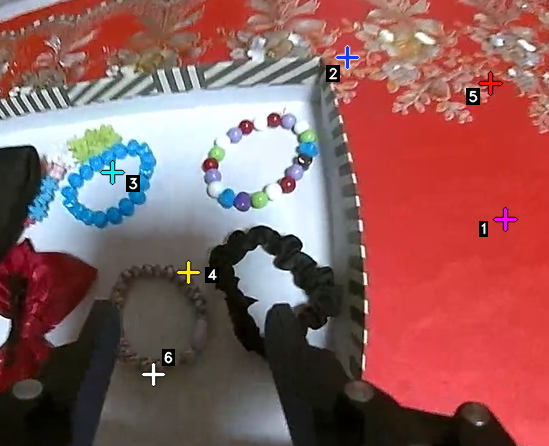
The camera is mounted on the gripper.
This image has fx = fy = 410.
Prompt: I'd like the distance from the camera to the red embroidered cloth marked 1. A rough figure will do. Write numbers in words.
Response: Two hundred seventeen millimetres

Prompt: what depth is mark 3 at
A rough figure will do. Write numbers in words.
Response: Two hundred forty-eight millimetres

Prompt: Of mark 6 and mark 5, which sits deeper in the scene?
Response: Mark 5

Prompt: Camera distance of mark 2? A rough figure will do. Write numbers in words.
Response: Two hundred ninety-one millimetres

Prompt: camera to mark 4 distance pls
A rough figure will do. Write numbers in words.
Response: Two hundred twelve millimetres

